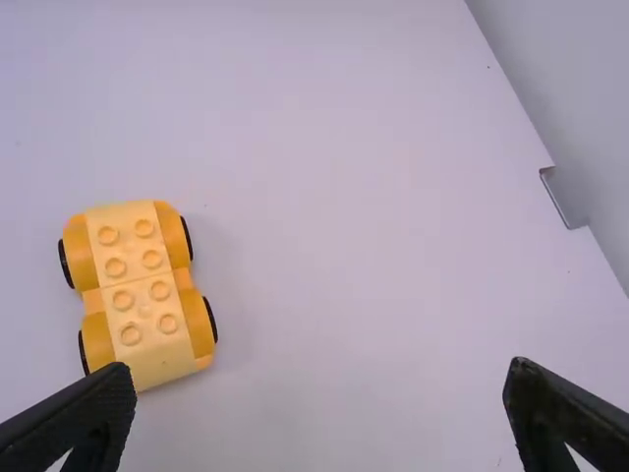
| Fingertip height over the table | 0.132 m |
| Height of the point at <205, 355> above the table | 0.025 m |
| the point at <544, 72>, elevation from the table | 0.022 m |
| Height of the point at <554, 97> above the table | 0.018 m |
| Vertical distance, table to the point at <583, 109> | 0.035 m |
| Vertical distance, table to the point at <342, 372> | 0.000 m |
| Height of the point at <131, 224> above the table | 0.041 m |
